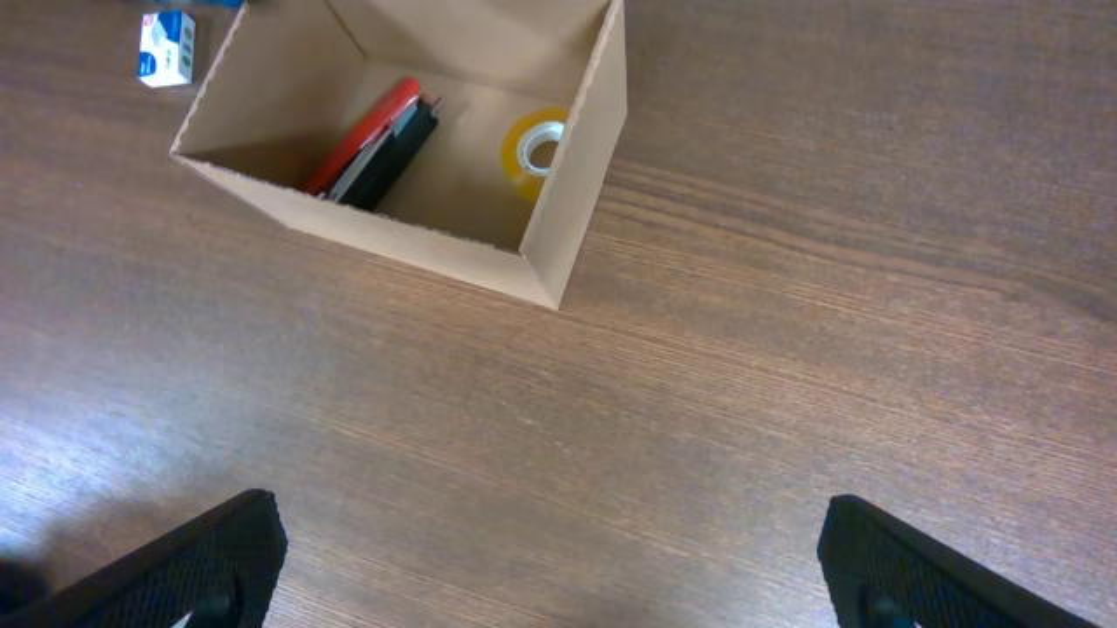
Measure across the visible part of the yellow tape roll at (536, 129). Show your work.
True size ≈ 5.3 cm
Opposite edges: (514, 188), (542, 110)
Apparent size = sqrt((542 - 514)^2 + (188 - 110)^2) = 83 px
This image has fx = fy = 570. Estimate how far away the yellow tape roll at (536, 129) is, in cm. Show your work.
Distance from the camera = focal length * true size / apparent size = 570 * 5.3 / 83 = 36.4 cm
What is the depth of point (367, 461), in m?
0.34
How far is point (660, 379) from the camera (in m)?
0.32
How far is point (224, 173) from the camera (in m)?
0.27
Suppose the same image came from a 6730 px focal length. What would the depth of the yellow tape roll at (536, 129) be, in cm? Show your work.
Distance from the camera = focal length * true size / apparent size = 6730 * 5.3 / 83 = 429.7 cm
